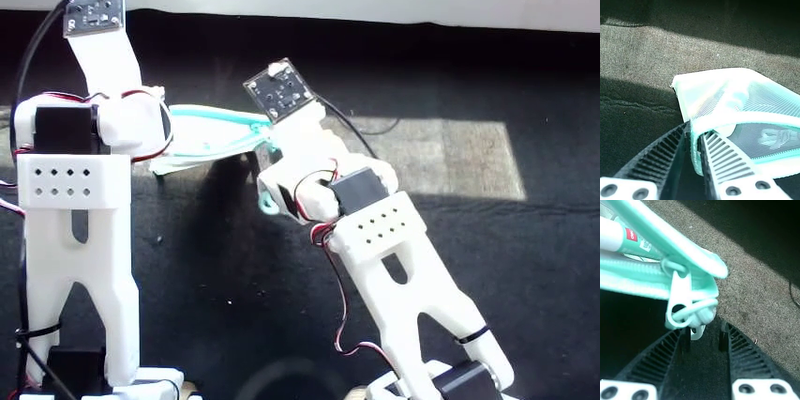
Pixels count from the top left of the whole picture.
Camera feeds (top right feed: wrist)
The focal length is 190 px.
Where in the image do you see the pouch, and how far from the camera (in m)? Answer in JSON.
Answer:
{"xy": [759, 121], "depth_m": 0.123}

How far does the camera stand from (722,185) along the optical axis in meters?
0.07

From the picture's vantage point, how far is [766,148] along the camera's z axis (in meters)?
0.14

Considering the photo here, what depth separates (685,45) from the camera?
0.22m

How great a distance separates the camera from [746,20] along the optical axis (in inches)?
8.42

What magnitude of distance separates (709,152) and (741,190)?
34mm

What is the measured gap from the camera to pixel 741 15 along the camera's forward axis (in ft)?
0.70

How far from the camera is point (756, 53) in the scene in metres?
0.22

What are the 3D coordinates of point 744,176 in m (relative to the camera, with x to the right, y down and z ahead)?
(0.020, 0.035, 0.084)

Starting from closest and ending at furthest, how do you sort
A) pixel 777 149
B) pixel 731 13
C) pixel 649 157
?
pixel 649 157
pixel 777 149
pixel 731 13

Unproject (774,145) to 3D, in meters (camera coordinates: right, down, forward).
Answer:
(0.058, 0.036, 0.145)

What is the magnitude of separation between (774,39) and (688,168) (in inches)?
7.39

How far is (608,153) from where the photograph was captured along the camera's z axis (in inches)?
9.44

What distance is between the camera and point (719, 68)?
8.71 inches

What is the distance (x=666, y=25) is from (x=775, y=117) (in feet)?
0.53

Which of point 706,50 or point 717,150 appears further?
point 706,50

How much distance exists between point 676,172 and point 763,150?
7.1 cm

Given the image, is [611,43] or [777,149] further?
[611,43]
